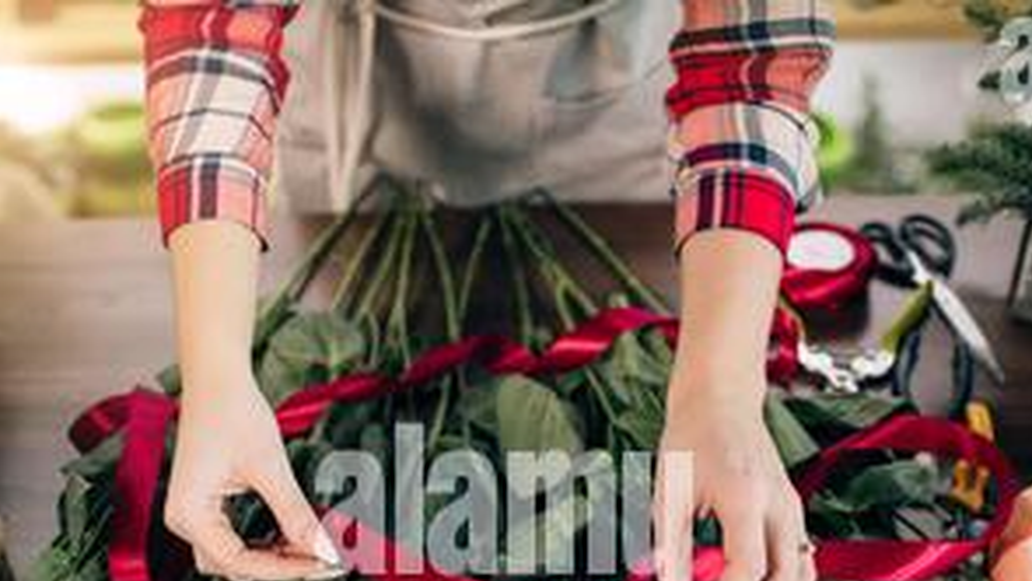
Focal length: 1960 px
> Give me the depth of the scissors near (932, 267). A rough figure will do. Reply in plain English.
Its depth is about 120 centimeters.
